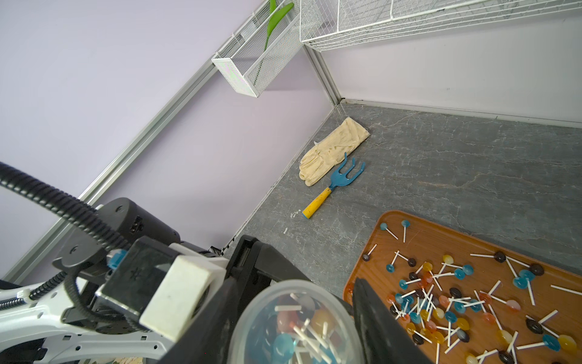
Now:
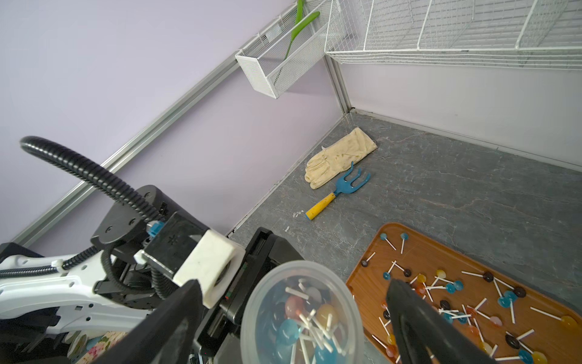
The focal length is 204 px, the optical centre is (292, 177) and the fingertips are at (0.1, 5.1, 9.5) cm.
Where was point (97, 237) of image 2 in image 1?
[60, 260]
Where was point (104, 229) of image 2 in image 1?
[68, 250]
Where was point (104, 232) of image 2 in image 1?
[69, 253]
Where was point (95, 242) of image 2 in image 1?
[58, 266]
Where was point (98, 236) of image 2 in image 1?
[60, 259]
